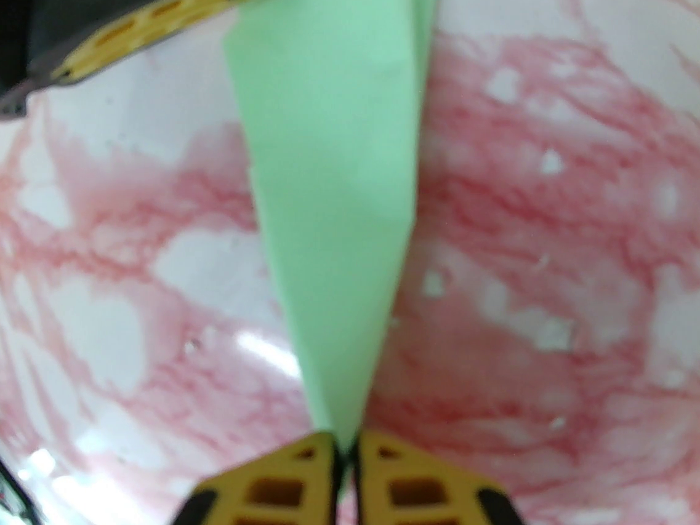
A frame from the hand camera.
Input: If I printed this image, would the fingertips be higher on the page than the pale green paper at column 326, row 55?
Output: No.
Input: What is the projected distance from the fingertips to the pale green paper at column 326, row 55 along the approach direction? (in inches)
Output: 1.5 in.
